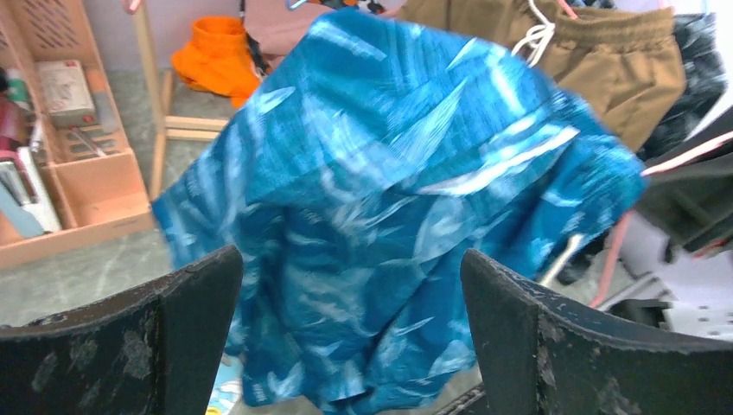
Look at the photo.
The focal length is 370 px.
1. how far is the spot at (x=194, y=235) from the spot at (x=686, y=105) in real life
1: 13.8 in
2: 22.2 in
2
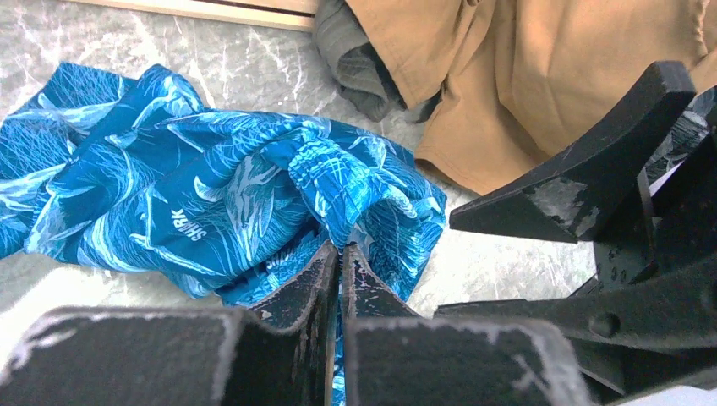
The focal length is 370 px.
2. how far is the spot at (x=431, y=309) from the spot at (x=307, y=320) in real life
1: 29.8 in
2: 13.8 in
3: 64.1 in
2
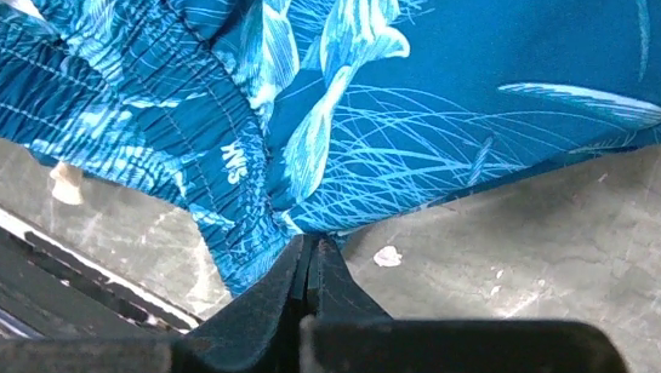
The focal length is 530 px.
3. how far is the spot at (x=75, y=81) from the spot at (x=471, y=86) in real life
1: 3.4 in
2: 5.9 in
2
